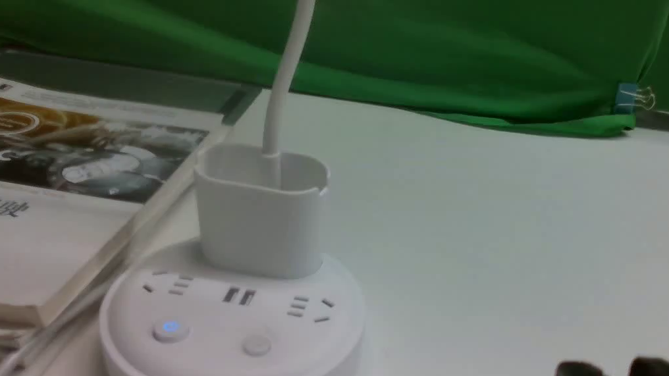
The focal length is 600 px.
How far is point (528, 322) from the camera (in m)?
0.37
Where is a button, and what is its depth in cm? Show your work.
Pixel: (170, 330)
Endpoints: (153, 331), (189, 331)
Apparent size = 189 - 153 = 36 px
True size ≈ 1.6 cm
Depth = focal length * true size / apparent size = 600 * 1.6 / 36 = 26.7 cm
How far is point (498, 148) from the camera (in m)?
0.59
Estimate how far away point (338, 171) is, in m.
0.51
